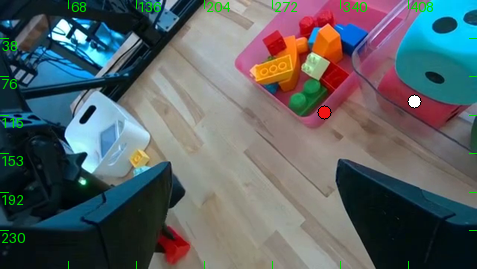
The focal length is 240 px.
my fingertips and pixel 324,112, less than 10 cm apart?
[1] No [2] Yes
1
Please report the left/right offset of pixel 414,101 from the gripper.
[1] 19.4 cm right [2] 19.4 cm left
1
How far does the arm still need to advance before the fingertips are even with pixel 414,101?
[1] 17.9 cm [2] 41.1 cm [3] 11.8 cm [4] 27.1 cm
1
